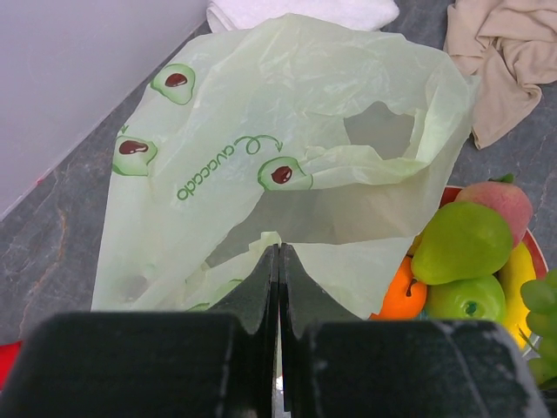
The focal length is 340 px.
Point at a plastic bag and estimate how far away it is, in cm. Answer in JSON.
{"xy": [310, 132], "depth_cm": 30.6}
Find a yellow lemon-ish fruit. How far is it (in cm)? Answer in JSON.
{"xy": [517, 272], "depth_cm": 36.0}
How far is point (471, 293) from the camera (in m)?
0.327
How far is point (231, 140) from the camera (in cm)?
29.4
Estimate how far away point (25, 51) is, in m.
0.389
